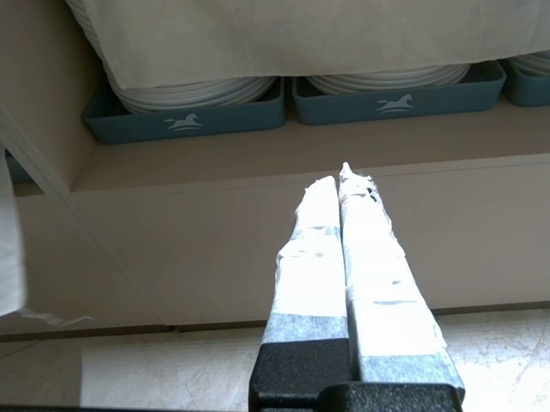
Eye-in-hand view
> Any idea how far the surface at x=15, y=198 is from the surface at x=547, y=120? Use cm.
64 cm
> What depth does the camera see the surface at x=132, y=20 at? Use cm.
41 cm
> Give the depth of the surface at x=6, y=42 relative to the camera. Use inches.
16 in
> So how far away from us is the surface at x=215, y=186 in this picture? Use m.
0.45 m
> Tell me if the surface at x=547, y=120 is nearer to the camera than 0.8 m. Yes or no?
yes
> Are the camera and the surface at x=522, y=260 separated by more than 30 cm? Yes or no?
yes
